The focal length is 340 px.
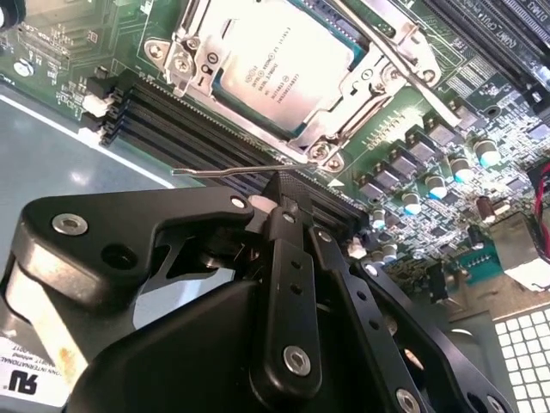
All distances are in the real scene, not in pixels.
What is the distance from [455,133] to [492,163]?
0.022 m

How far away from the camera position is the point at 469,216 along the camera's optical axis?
0.573ft

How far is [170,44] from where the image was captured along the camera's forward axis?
0.445ft

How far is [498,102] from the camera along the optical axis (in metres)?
0.131

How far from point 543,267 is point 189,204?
0.159 metres

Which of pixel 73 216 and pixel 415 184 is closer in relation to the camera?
pixel 73 216

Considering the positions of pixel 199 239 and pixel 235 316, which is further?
pixel 199 239

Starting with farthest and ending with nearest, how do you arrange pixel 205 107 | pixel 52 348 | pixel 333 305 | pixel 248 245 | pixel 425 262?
pixel 425 262 > pixel 205 107 > pixel 248 245 > pixel 333 305 > pixel 52 348

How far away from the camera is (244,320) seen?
0.075 m

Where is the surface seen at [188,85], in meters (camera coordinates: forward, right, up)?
(0.144, -0.036, 0.051)

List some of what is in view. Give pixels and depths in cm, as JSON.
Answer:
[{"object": "cpu cover", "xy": [353, 85], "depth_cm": 12.9}, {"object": "thin locking lever", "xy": [225, 171], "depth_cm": 18.1}]

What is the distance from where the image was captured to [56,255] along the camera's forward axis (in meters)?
0.062

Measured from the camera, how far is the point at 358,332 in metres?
0.078

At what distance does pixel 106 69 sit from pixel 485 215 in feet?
0.612

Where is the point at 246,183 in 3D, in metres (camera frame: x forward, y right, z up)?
(0.184, -0.015, 0.012)

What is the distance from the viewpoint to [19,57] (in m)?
0.153

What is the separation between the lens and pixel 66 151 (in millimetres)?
165

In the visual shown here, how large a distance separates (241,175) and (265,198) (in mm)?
47
